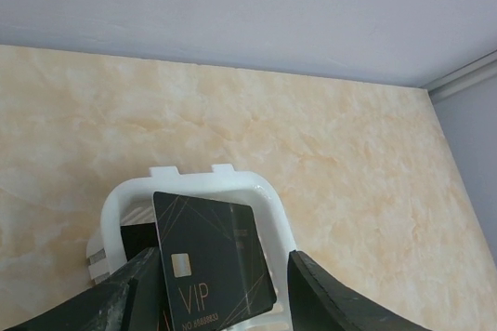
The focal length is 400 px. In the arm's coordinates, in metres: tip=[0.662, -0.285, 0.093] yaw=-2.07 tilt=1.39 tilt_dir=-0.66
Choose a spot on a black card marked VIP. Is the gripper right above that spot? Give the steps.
Black card marked VIP: at (217, 255)
Spot straight below the gripper: (190, 274)
Gap right in the picture ≈ 0.017 m
Gap up in the picture ≈ 0.013 m
Picture right, in the arm's axes = (cos(yaw), sin(yaw)) = (cos(-2.07), sin(-2.07)) = (-0.479, -0.878)
Picture up, in the arm's axes = (-sin(yaw), cos(yaw)) = (0.878, -0.479)
Move = gap right · picture right + gap up · picture up = 0.017 · (-0.479, -0.878) + 0.013 · (0.878, -0.479) = (0.003, -0.021) m
New position = tip + move = (0.662, -0.285) + (0.003, -0.021) = (0.665, -0.306) m
Length of the move = √(0.003² + (-0.021)²) = 0.021 m
Lined up (within 0.02 m)? 0.021 ≥ 0.02, so no
